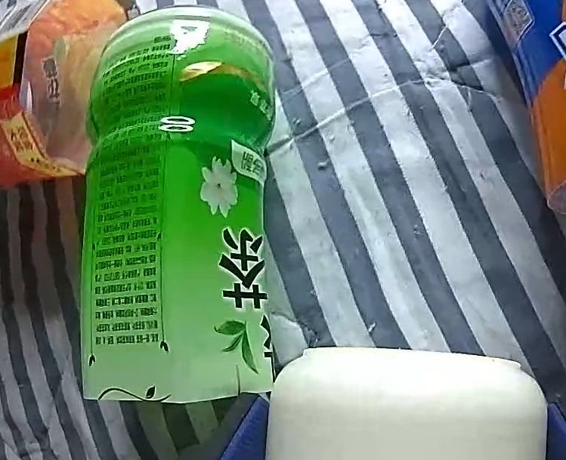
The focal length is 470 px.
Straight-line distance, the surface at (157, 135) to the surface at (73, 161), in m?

0.065 meters

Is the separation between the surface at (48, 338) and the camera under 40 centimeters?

yes

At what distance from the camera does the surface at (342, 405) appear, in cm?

10.2 centimeters

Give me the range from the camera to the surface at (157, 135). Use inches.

5.0 inches

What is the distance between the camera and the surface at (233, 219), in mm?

131 millimeters

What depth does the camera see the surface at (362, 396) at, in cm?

10.2 centimeters

